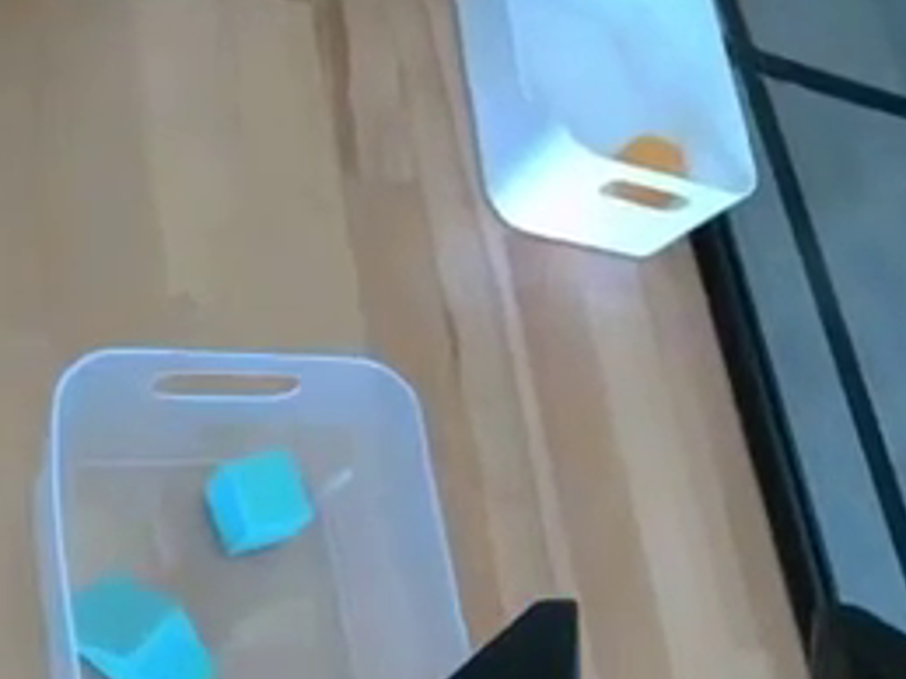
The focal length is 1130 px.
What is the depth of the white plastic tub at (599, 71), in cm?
68.5
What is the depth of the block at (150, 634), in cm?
39.9
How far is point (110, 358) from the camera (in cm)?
39.0
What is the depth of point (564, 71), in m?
0.706
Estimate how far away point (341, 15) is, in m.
0.628
